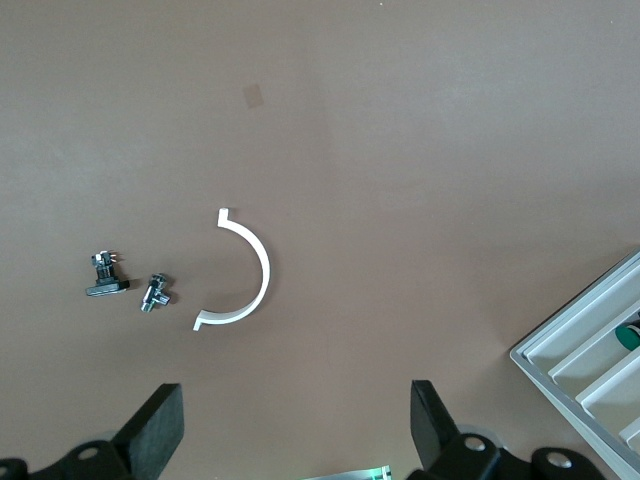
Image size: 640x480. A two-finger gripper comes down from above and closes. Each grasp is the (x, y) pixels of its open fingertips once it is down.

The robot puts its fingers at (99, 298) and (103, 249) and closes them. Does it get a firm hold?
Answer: Yes

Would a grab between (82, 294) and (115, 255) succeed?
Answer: Yes

